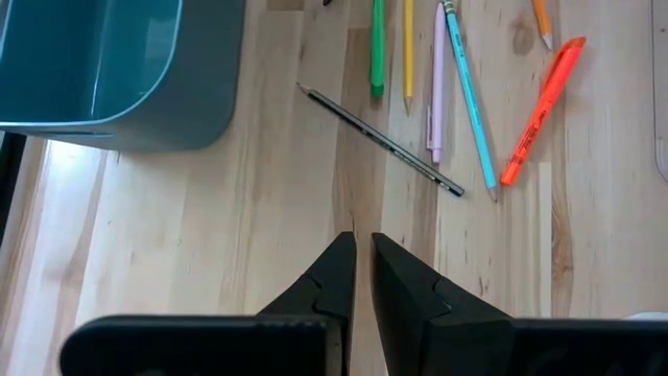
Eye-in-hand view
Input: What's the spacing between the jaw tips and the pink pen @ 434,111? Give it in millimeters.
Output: The fingertips are 209 mm from the pink pen @ 434,111.
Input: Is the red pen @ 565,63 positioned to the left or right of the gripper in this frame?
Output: My answer: right.
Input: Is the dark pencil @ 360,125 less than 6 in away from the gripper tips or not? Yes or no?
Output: No.
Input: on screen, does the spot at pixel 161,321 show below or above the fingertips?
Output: The spot at pixel 161,321 appears below the fingertips in the frame.
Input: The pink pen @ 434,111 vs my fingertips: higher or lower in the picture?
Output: In the picture, the pink pen @ 434,111 appears higher than the fingertips.
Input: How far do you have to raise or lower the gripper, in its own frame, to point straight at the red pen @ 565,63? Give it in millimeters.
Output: In the tool frame, the vertical correction needed to align with the red pen @ 565,63 is 60 mm up.
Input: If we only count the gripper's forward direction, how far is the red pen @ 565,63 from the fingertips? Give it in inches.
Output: Approximately 7.6 in.
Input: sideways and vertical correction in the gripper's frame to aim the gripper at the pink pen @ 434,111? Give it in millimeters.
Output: The in-plane displacement from the gripper axis to the pink pen @ 434,111 amounts to 72 mm right and 21 mm up.
